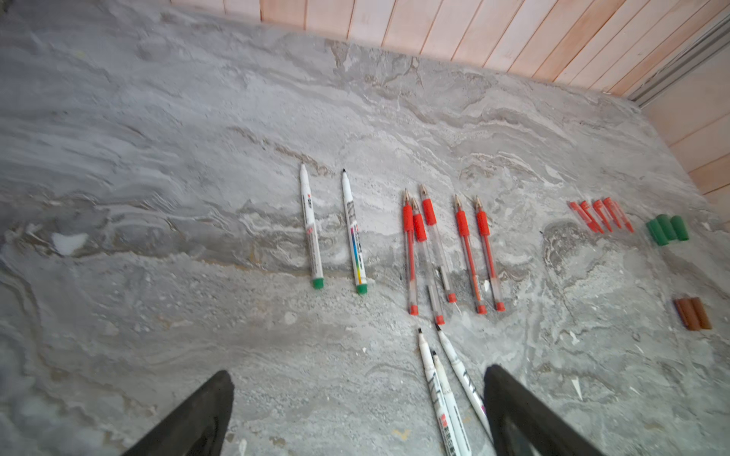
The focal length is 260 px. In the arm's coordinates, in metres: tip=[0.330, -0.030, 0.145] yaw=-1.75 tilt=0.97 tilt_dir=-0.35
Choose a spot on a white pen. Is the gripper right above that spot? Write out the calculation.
White pen: at (310, 224)
Spot straight below the gripper: (316, 381)
Gap right in the picture: about -0.016 m
Gap up in the picture: about 0.126 m
Picture right, in the arm's axes = (cos(yaw), sin(yaw)) = (cos(-1.75), sin(-1.75)) = (-0.178, -0.984)
Picture up, in the arm's axes = (-sin(yaw), cos(yaw)) = (0.984, -0.178)
Move = gap right * picture right + gap up * picture up = -0.016 * (-0.178, -0.984) + 0.126 * (0.984, -0.178) = (0.127, -0.007) m
New position = tip + move = (0.330, -0.030) + (0.127, -0.007) = (0.457, -0.037) m
Distance to move = sqrt(0.127^2 + (-0.007)^2) = 0.127 m
Lined up (within 0.02 m)? 0.127 >= 0.02, so no
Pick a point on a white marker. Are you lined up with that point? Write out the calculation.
White marker: at (437, 396)
Spot straight below the gripper: (316, 381)
Gap right in the picture: about 0.106 m
Gap up in the picture: about -0.012 m
Picture right, in the arm's axes = (cos(yaw), sin(yaw)) = (cos(-1.75), sin(-1.75)) = (-0.178, -0.984)
Picture up, in the arm's axes = (-sin(yaw), cos(yaw)) = (0.984, -0.178)
Move = gap right * picture right + gap up * picture up = 0.106 * (-0.178, -0.984) + (-0.012) * (0.984, -0.178) = (-0.031, -0.102) m
New position = tip + move = (0.330, -0.030) + (-0.031, -0.102) = (0.299, -0.132) m
Distance to move = sqrt((-0.031)^2 + (-0.102)^2) = 0.107 m
Lined up (within 0.02 m)? 0.107 >= 0.02, so no
